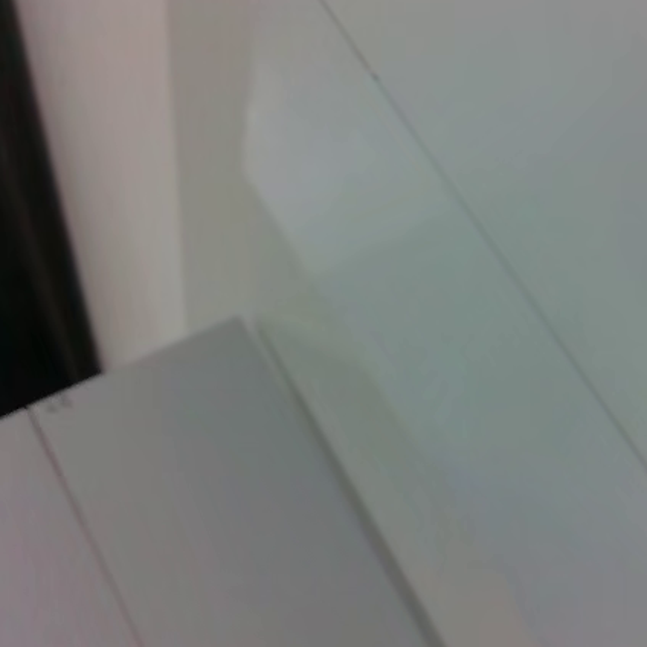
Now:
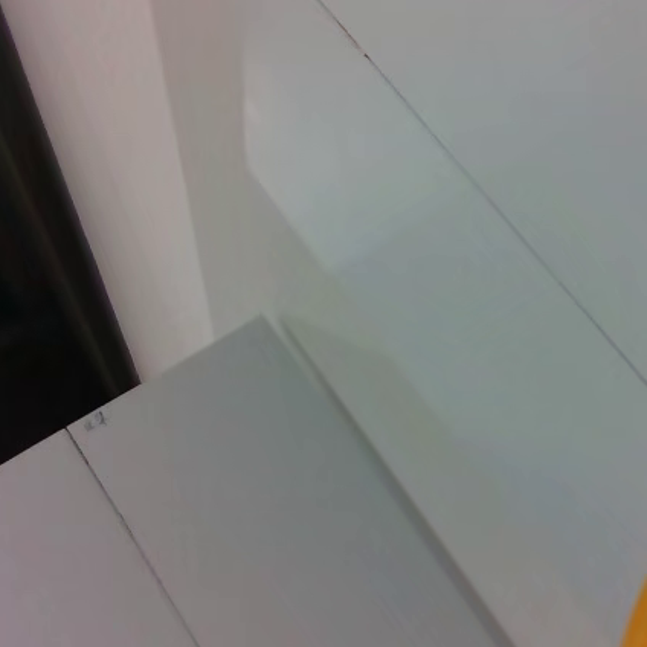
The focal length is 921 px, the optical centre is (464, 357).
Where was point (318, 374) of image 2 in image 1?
[287, 380]
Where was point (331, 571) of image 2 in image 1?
[280, 576]
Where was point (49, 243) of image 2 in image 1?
[29, 225]
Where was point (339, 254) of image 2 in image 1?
[323, 262]
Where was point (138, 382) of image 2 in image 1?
[101, 369]
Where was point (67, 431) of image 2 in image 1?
[28, 410]
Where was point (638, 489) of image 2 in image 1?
[590, 515]
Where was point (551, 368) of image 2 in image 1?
[518, 391]
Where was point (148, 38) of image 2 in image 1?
[156, 34]
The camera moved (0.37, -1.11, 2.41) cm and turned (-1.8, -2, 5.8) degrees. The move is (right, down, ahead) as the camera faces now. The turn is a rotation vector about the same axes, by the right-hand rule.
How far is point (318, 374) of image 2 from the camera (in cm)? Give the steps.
In image 1: (287, 380)
Lens distortion: small
Without the rotation = (287, 380) rotated by (1.8, 2, -5.8) degrees = (322, 367)
Parallax in y = 367 - 374 = -7 px, too small to triangulate
Depth ≈ 140.9 cm
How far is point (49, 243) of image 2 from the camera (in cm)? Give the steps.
In image 1: (29, 225)
Lens distortion: small
Without the rotation = (29, 225) rotated by (1.8, 2, -5.8) degrees = (54, 240)
Parallax in x = 54 - 49 = 5 px, too small to triangulate
Depth ≈ 237.8 cm
